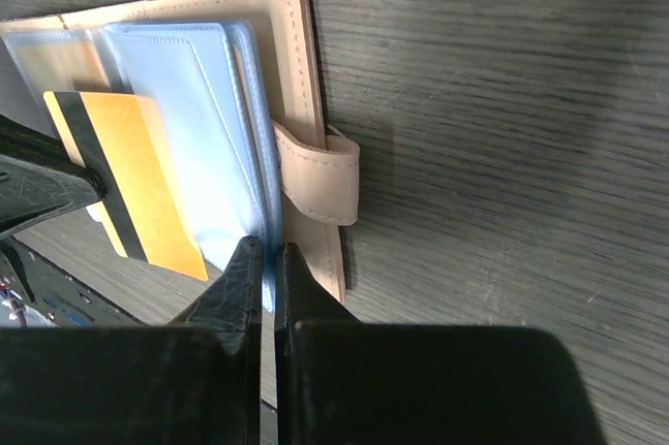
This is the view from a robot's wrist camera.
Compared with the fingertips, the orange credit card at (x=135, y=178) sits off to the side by 5 cm left.
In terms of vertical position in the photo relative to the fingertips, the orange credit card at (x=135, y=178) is further up.
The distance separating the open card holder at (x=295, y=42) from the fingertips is 7 cm.
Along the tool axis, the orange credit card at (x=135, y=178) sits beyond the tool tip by 3 cm.
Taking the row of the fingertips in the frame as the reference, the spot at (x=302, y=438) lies below it.
